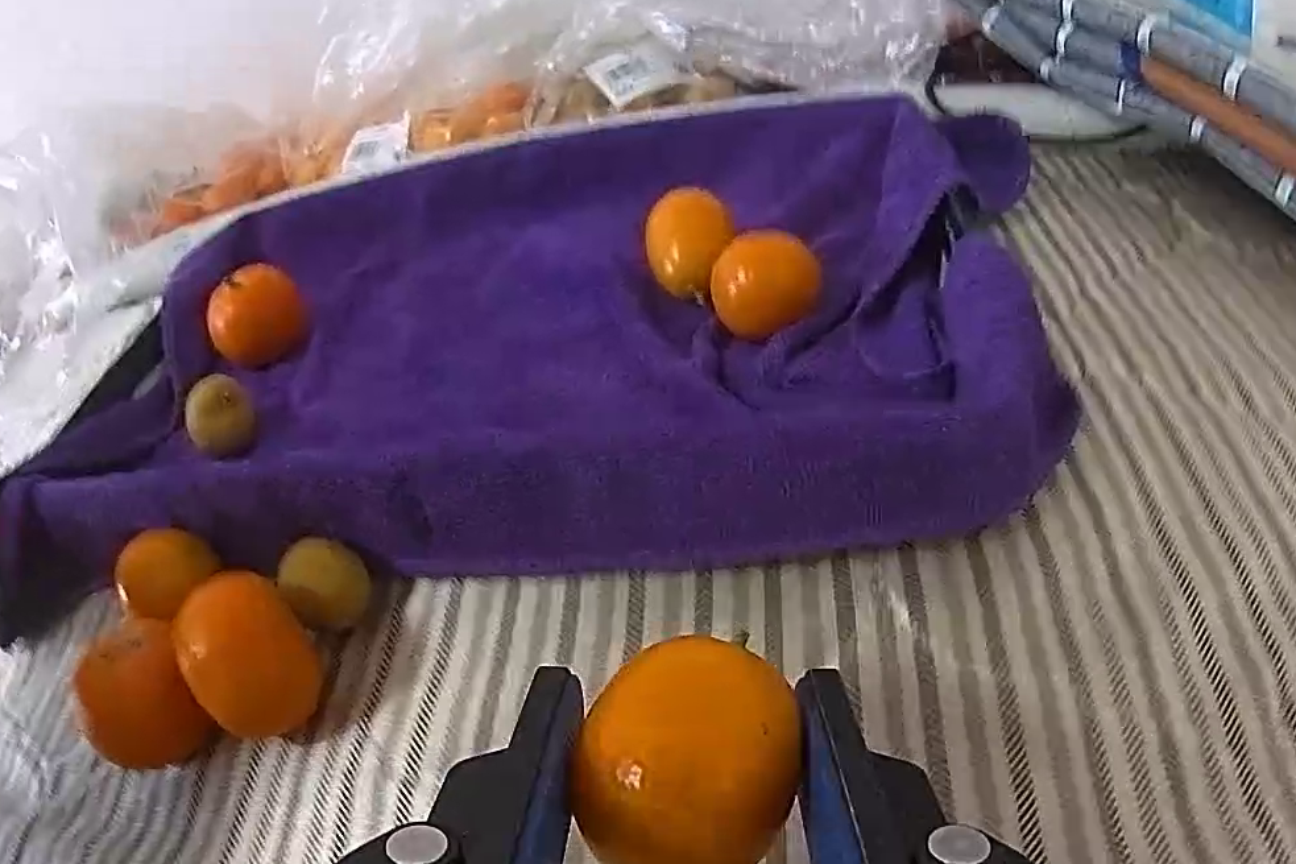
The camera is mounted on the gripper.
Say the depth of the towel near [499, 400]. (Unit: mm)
246 mm.

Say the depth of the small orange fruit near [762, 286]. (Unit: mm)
229 mm.

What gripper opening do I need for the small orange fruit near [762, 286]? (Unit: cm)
3.3 cm.

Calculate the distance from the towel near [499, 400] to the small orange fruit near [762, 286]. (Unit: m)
0.087 m.

